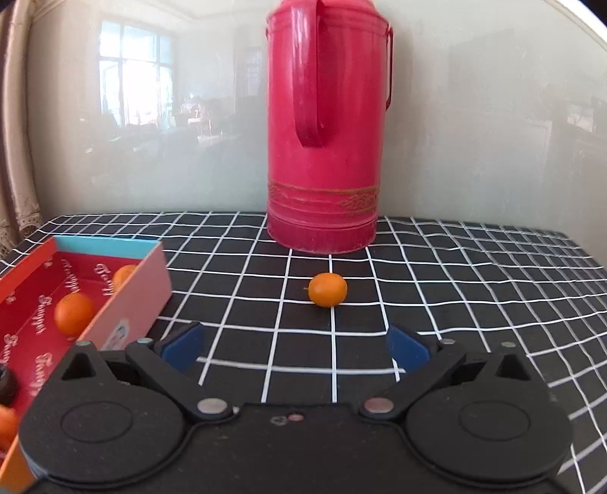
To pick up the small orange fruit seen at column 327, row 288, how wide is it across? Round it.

It's about 3 centimeters across.

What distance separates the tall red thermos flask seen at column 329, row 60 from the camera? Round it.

22 centimeters, roughly.

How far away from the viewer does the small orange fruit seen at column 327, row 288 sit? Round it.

The camera is 23 centimeters from the small orange fruit seen at column 327, row 288.

